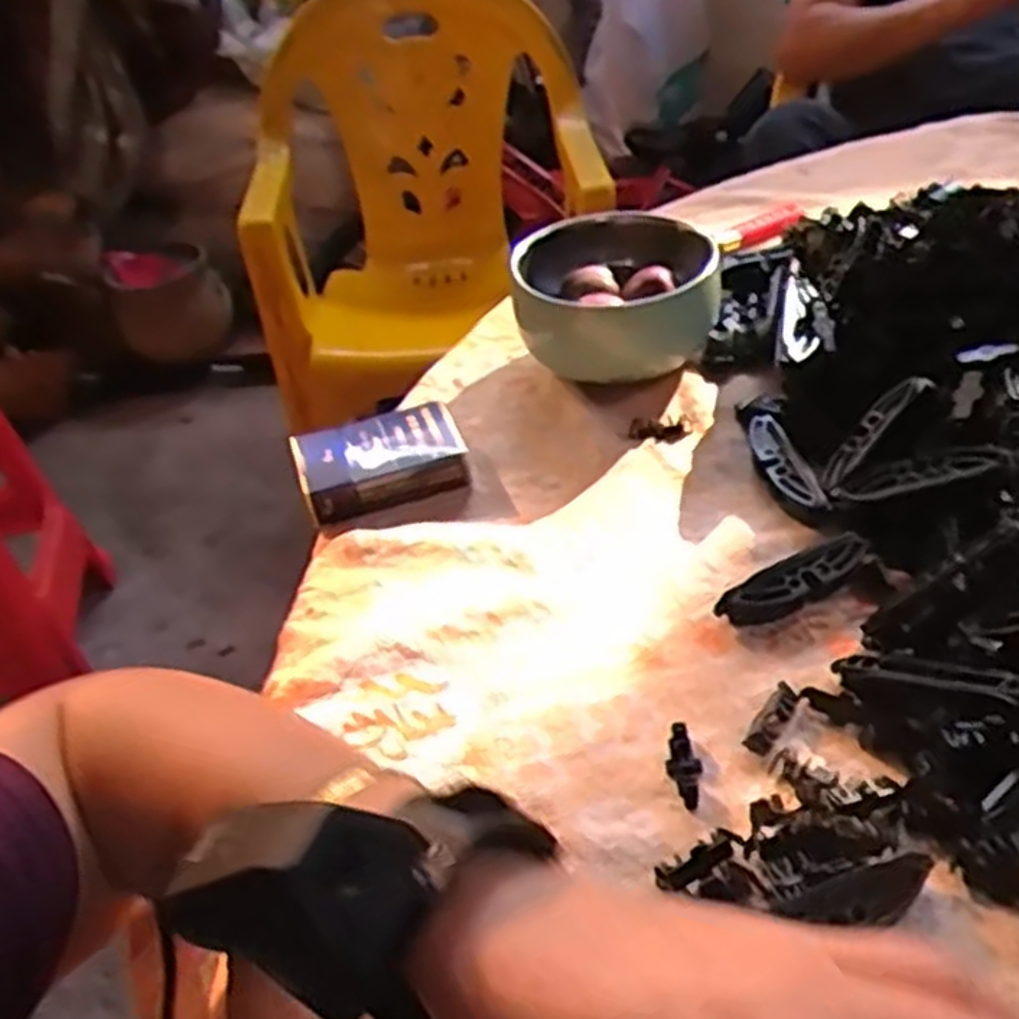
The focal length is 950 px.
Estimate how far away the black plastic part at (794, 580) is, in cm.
42.6
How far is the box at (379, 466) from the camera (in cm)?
52.1
